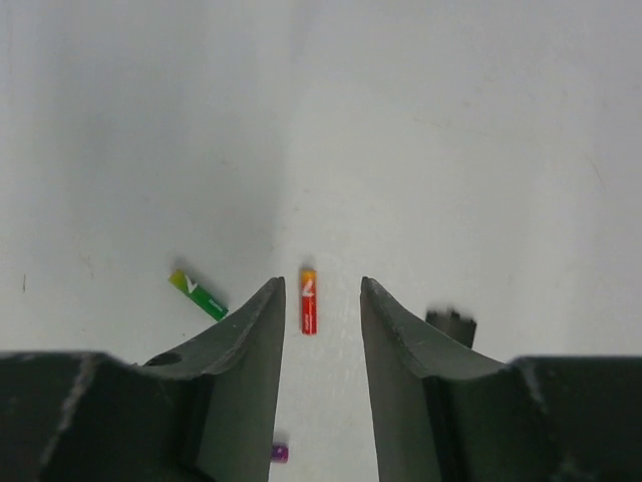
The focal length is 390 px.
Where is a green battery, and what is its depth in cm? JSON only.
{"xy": [191, 288], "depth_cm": 25.3}
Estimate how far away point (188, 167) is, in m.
0.26
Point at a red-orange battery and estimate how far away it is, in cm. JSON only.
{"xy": [308, 275], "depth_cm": 26.2}
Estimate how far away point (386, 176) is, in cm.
27.7
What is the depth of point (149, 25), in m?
0.25
